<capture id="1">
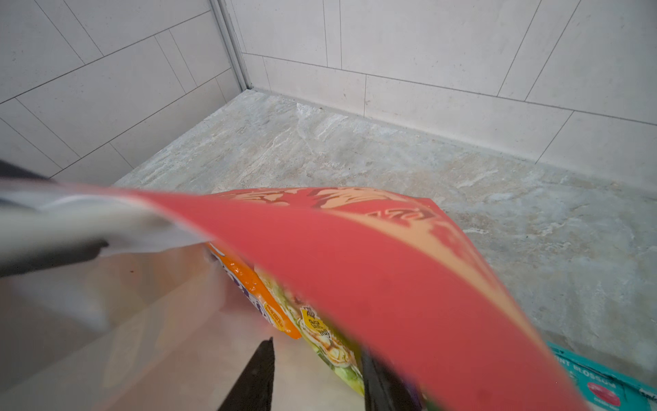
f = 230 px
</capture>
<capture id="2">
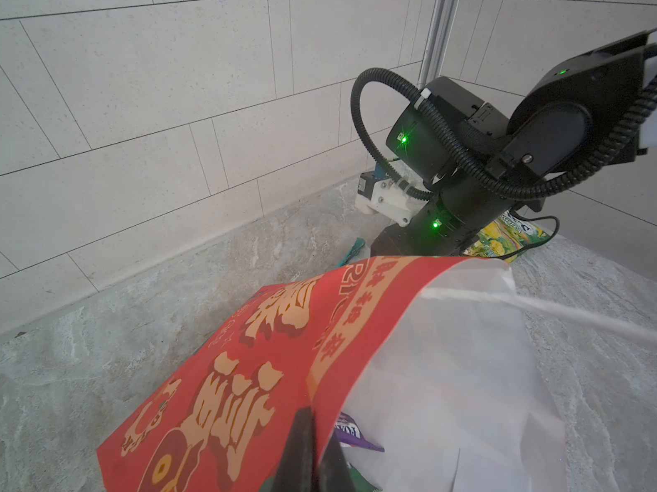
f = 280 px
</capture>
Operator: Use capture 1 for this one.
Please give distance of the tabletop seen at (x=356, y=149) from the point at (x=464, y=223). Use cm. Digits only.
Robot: 23.0
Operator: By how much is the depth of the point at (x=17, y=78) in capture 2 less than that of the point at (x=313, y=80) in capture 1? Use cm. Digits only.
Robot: 26.3
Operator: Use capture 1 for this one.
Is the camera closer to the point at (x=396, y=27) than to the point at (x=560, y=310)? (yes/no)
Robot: No.
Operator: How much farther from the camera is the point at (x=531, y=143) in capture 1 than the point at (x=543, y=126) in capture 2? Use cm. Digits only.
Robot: 17.0
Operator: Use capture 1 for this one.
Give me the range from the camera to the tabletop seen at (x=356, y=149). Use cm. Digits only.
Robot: 46.1
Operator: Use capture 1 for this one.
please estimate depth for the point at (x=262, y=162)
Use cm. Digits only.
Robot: 48.3
